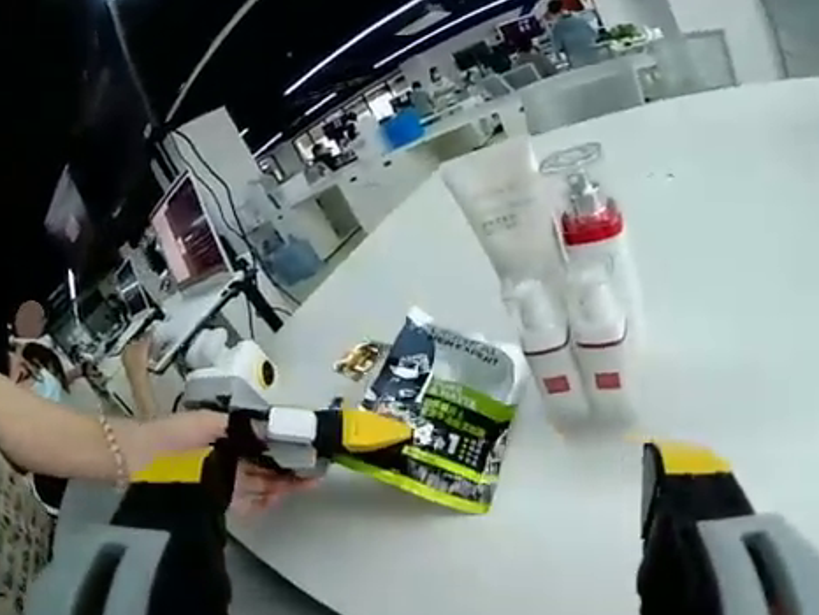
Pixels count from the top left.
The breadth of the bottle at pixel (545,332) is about 0.028 m.
